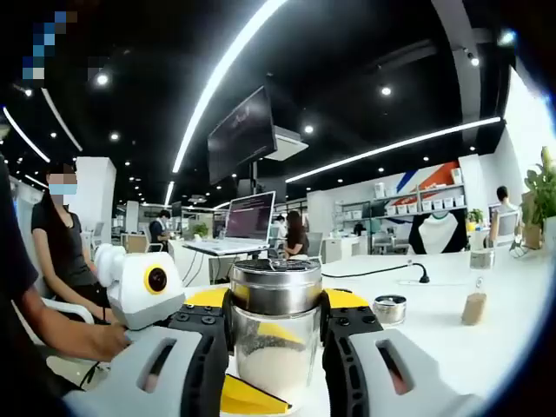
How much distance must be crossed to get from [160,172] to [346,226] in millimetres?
5928

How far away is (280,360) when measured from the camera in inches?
3.00

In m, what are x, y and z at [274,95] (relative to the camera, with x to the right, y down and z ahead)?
(-0.036, -1.799, 2.542)

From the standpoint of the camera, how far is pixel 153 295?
115 mm

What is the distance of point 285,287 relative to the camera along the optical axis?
3.28 inches

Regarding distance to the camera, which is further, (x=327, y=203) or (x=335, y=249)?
(x=327, y=203)

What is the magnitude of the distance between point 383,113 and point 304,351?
371.5 centimetres

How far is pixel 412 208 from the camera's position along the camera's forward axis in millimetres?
3813

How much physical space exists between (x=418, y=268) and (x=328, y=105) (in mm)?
2965

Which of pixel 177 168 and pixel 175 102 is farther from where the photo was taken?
pixel 177 168

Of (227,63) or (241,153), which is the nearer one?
(241,153)

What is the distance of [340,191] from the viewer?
548.9cm

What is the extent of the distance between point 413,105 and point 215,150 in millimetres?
3389

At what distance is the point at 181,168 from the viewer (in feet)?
15.670

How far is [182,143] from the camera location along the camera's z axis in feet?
9.658

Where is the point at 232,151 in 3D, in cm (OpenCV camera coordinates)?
(-22.4, -29.0, 88.6)

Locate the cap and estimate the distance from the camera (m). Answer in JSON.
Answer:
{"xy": [275, 285], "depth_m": 0.083}

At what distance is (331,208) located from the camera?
5.518 meters
